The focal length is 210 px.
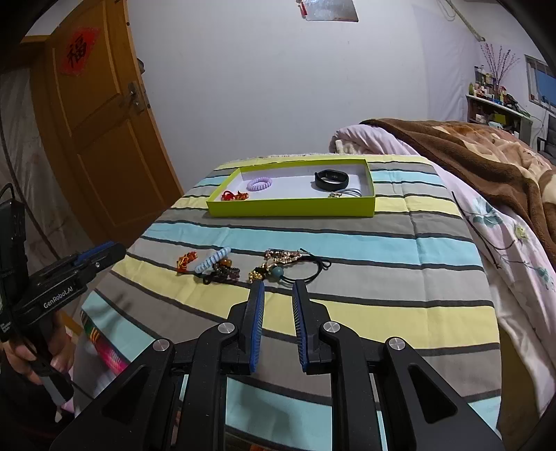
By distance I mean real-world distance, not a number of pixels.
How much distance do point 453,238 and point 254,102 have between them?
134.1 centimetres

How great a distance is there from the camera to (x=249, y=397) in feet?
0.459

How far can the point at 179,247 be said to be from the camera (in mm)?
334

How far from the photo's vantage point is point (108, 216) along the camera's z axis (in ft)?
3.890

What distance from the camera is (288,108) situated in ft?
4.052

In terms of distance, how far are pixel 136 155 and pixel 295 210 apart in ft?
3.620

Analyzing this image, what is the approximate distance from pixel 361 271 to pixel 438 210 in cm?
17.9

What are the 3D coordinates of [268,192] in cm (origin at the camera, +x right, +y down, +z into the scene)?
(-1.6, -7.9, 41.0)

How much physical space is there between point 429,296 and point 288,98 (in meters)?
1.388

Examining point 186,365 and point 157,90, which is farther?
point 157,90

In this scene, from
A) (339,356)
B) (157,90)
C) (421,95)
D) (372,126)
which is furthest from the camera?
(421,95)

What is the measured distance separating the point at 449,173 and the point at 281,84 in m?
1.148

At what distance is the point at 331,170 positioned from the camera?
1.277 ft

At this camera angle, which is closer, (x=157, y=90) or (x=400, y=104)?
(x=157, y=90)

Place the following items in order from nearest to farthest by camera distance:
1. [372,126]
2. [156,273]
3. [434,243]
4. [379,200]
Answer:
[434,243] → [156,273] → [379,200] → [372,126]

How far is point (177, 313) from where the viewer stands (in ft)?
0.741

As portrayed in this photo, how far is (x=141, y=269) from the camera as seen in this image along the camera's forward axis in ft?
1.003

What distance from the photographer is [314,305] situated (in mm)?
96

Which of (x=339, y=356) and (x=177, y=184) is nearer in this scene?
(x=339, y=356)

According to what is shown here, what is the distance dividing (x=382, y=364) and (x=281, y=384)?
0.395 ft

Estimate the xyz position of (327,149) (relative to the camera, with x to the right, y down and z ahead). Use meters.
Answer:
(0.368, -0.607, 1.439)

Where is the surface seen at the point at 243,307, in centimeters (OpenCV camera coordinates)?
(-1.5, 3.5, 9.4)

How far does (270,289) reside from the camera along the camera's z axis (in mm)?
234
